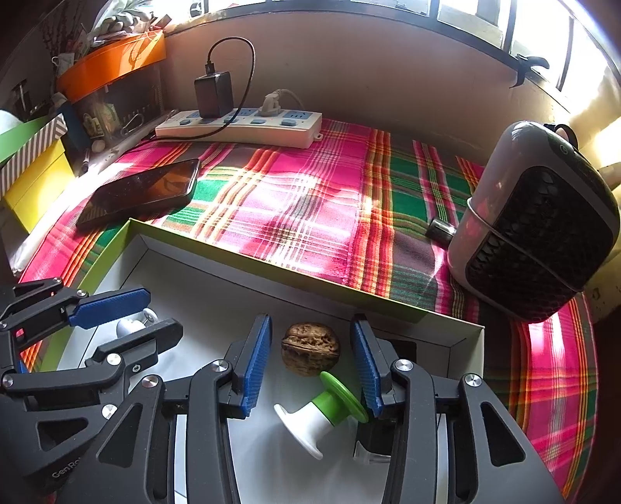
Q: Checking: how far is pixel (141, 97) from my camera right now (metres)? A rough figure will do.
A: 0.32 m
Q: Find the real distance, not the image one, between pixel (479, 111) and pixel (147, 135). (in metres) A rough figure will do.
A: 0.59 m
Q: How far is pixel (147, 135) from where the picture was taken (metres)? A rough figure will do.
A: 0.32 m
